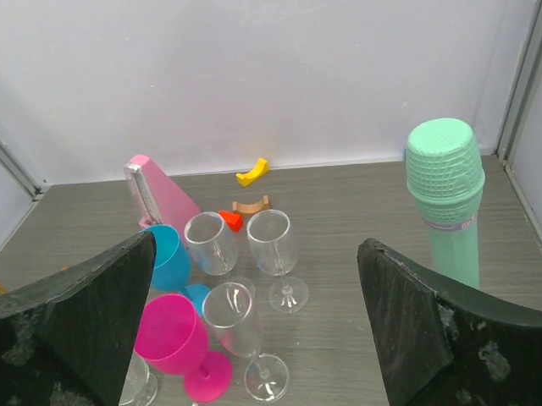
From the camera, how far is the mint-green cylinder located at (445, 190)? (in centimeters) 22 centimeters.
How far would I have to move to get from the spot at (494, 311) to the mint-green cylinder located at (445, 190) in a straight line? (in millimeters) 163 millimeters.
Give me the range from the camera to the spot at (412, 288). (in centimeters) 10 centimeters.
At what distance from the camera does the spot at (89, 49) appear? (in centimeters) 72 centimeters.
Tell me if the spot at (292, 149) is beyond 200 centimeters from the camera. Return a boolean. False
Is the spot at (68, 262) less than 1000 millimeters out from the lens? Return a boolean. True
